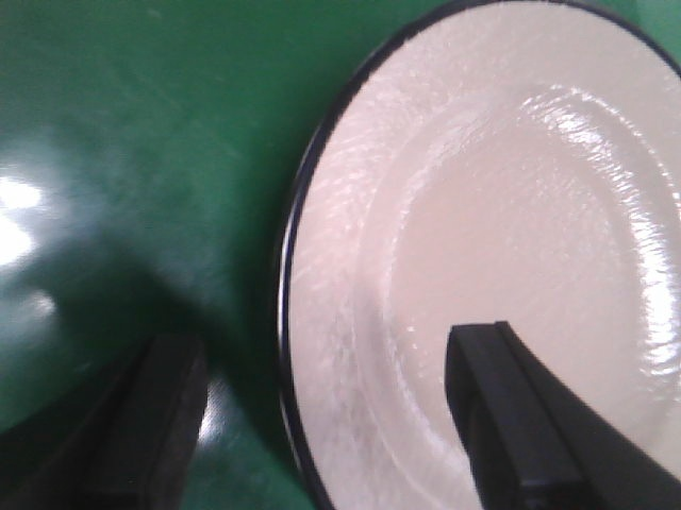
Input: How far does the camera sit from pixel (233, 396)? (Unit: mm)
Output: It's roughly 172 millimeters from the lens.
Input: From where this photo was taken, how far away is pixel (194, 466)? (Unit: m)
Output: Estimated at 0.160 meters.
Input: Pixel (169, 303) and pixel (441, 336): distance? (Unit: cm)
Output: Roughly 9.7 centimeters.
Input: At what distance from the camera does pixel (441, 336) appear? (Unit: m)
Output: About 0.192 meters.
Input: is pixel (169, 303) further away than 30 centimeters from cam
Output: no
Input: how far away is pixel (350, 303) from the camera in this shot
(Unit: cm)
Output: Maybe 16.4 centimeters.
